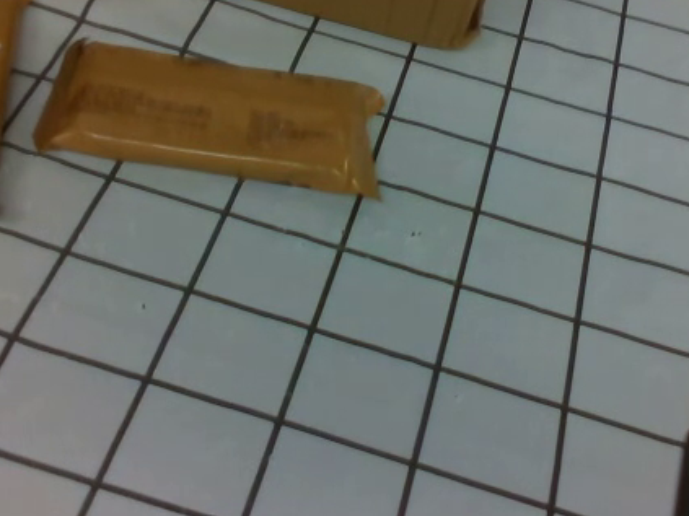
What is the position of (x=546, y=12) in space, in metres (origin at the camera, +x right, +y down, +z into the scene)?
(0.101, -0.123, 0.493)

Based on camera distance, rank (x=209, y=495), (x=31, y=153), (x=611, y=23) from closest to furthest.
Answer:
(x=209, y=495) → (x=31, y=153) → (x=611, y=23)

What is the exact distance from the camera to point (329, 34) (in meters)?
0.461

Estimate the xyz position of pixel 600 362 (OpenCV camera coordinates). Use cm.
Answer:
(9.6, 3.9, 37.2)

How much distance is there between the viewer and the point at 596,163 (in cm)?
43.5

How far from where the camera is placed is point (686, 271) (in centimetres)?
40.4

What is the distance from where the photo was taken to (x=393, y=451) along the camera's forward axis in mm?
340

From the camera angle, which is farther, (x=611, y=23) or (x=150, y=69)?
(x=611, y=23)

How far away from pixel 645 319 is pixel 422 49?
6.52 inches

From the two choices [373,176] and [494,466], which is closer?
[494,466]

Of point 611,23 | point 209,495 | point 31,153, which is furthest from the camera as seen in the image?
point 611,23

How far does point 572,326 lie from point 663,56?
17.7 centimetres

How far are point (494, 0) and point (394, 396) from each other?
0.235 metres

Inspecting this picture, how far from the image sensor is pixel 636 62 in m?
0.479

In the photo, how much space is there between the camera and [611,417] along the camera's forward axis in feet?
1.177

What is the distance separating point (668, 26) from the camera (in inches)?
19.63

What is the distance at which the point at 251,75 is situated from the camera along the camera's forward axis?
0.413m

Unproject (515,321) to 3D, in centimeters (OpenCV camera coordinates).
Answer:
(6.6, 2.4, 37.8)

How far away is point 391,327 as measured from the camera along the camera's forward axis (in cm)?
36.9

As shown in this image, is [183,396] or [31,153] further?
[31,153]

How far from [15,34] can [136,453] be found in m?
0.191

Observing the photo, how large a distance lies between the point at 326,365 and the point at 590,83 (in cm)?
20.4
